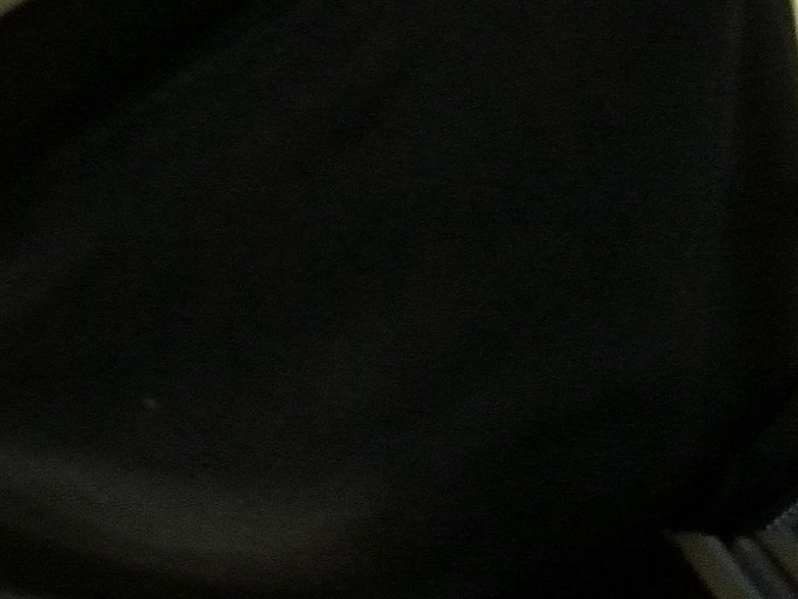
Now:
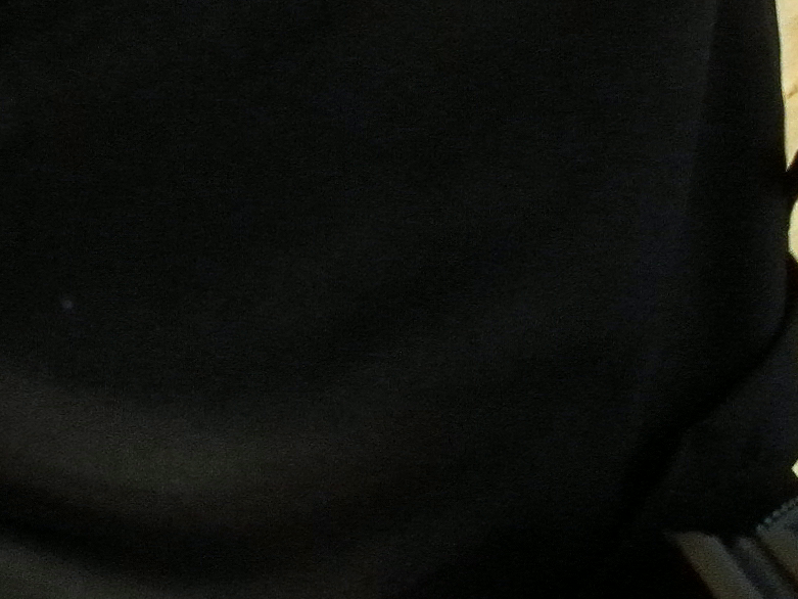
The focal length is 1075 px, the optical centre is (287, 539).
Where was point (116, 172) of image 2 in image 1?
[209, 266]
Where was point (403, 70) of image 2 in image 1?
[464, 152]
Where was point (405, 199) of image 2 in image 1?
[469, 273]
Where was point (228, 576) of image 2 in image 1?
out of view
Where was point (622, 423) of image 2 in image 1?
[676, 466]
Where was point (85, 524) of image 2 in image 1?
[193, 588]
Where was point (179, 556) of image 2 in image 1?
out of view
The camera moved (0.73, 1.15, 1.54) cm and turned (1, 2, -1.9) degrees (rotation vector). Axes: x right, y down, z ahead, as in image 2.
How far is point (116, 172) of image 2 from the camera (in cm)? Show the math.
Match in image 1: (209, 266)
Lens distortion: small
Corrected for the turn = (209, 266) rotated by (-1, -2, 1.9) degrees = (180, 282)
Parallax in y = 282 - 172 = 110 px
Pixels from centre = 282 - 539 = -257 px
Depth = (focal length × move down - pixels from centre × move ahead) / parallax = (1075 × 1.15 - (-257) × 1.54) / 110 = (1236.25 - (-395.78)) / 110 = 1632.03 / 110 = 14.8 cm
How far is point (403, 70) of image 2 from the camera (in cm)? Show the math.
Match in image 1: (464, 152)
Lens distortion: small
Corrected for the turn = (464, 152) rotated by (-1, -2, 1.9) degrees = (437, 180)
Parallax in y = 180 - 70 = 110 px
Pixels from centre = 180 - 539 = -359 px
Depth = (focal length × move down - pixels from centre × move ahead) / parallax = (1075 × 1.15 - (-359) × 1.54) / 110 = (1236.25 - (-552.86)) / 110 = 1789.11 / 110 = 16.3 cm
